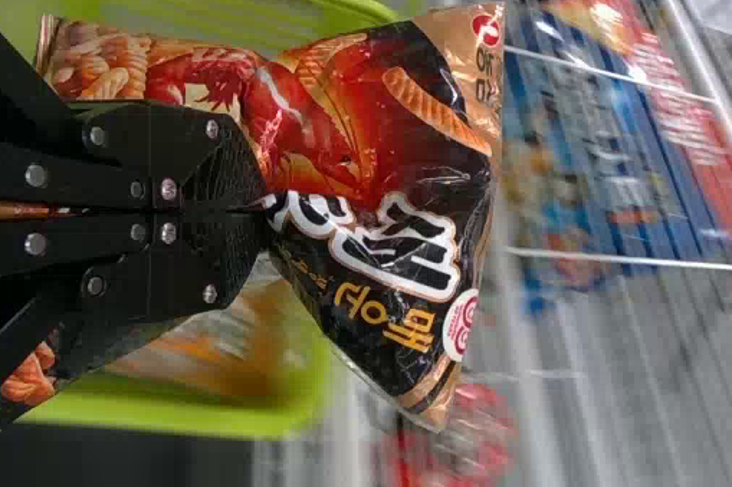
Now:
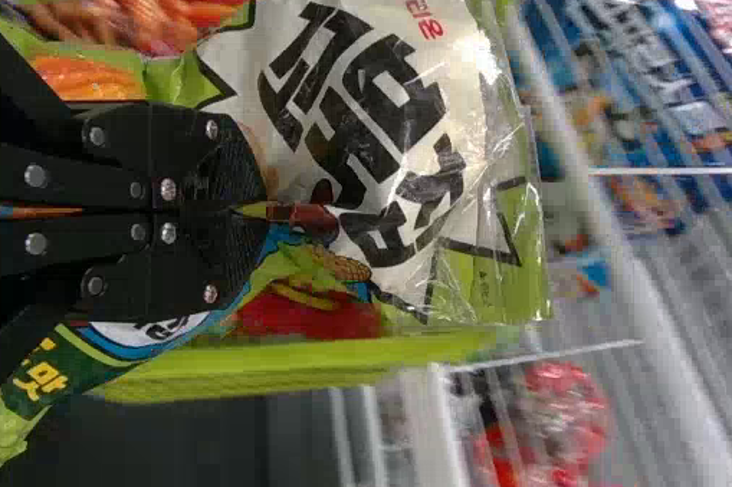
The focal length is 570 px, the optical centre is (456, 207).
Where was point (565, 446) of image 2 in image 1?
[468, 459]
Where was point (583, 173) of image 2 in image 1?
[496, 255]
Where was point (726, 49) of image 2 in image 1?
[662, 131]
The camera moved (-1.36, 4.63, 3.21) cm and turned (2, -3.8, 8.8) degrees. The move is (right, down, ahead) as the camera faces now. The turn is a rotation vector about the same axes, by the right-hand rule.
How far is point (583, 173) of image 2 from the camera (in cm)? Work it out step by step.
Same point in image 1: (496, 255)
Lens distortion: small
Corrected for the turn = (496, 255) rotated by (-2, 3.8, -8.8) degrees = (543, 266)
Shift in y = 266 - 173 = 93 px
Pixels from centre = 266 - 207 = 59 px
Depth = (focal length * move down - pixels from centre * move ahead) / shift = (570 * 4.63 - 59 * 3.21) / 93 = (2639.1 - 189.39) / 93 = 2449.71 / 93 = 26.3 cm
